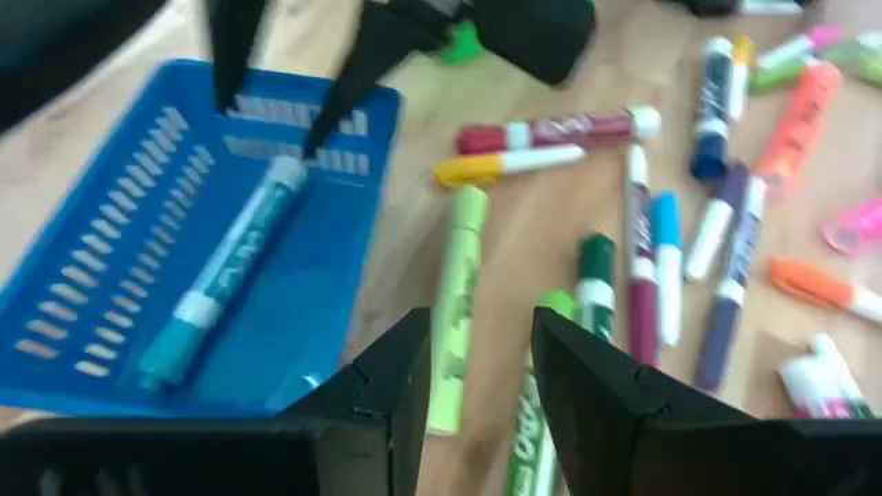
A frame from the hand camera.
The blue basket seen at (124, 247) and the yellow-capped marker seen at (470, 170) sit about 16.5 cm from each other.
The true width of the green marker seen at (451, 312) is 1.8 cm.
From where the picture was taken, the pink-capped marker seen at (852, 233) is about 24.6 cm away.
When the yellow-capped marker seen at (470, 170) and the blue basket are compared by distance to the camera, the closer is the blue basket.
